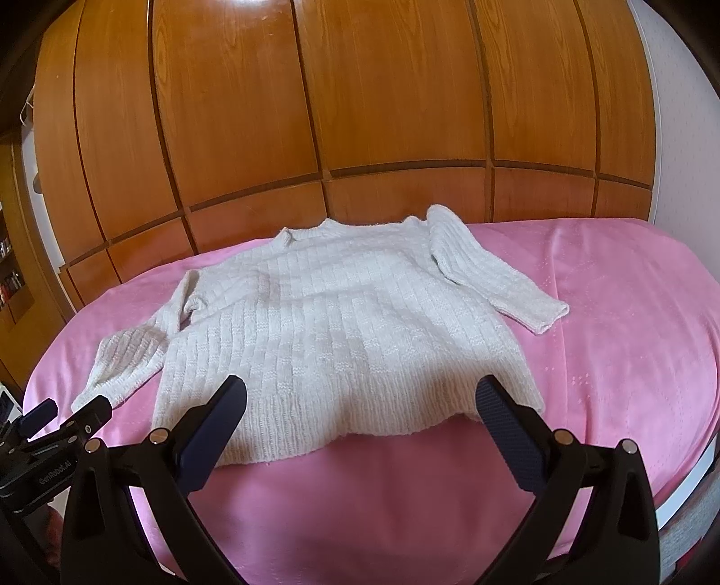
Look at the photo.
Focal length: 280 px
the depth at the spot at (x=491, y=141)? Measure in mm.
around 514 millimeters
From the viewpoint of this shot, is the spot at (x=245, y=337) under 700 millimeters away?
yes
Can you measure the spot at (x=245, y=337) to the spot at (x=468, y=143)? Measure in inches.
around 23.6 inches
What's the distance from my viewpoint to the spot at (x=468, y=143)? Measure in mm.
around 524 millimeters
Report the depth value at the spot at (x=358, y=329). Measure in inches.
around 12.0 inches
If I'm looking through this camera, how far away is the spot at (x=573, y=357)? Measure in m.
around 0.241 meters
